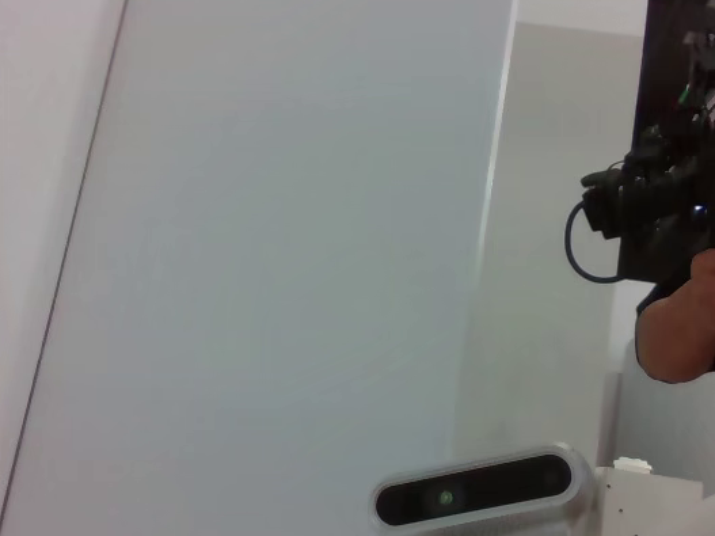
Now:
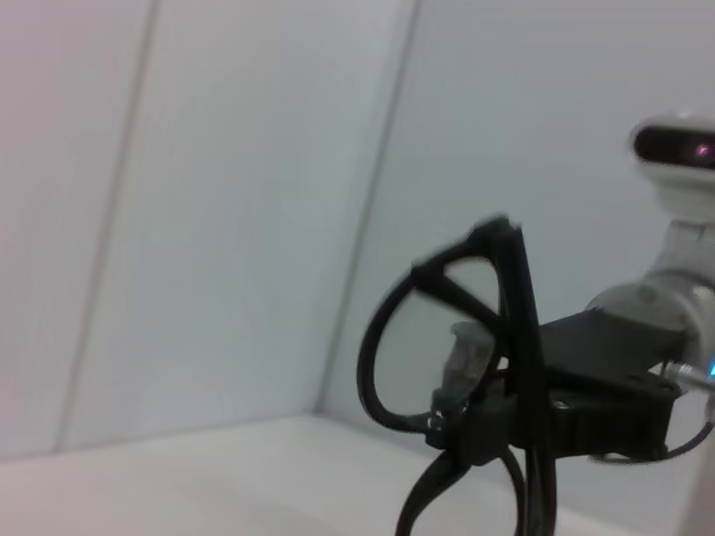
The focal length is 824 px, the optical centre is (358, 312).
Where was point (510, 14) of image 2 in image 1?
[173, 231]
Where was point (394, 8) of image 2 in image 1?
[37, 224]
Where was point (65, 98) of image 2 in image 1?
out of view
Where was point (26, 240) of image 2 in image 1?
out of view
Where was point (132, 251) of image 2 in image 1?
out of view
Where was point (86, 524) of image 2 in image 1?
out of view
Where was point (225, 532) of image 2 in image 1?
out of view
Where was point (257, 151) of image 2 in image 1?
out of view
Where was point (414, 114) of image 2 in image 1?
[69, 338]
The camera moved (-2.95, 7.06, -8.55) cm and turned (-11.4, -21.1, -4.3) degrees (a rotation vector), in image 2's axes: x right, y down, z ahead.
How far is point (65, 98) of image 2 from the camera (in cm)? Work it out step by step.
Match in image 1: out of view, so can't triangulate
Estimated depth ≈ 50.6 cm
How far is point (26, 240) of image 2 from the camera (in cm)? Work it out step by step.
Match in image 1: out of view, so can't triangulate
Estimated depth ≈ 50.7 cm
